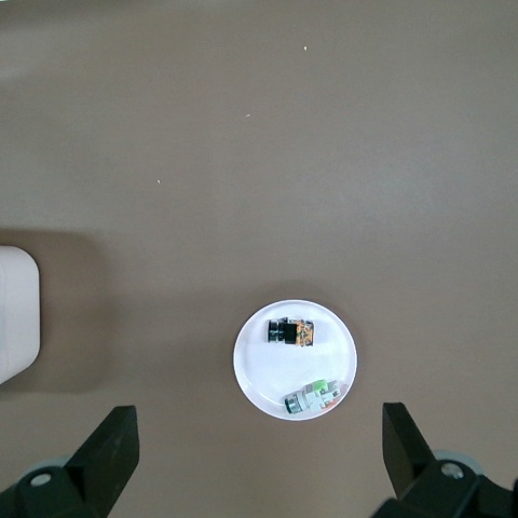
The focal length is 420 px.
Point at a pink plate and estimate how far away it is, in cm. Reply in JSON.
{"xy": [253, 367], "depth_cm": 64.0}
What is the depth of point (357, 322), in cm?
63.2
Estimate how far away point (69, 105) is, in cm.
63.3
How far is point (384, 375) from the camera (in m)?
0.636
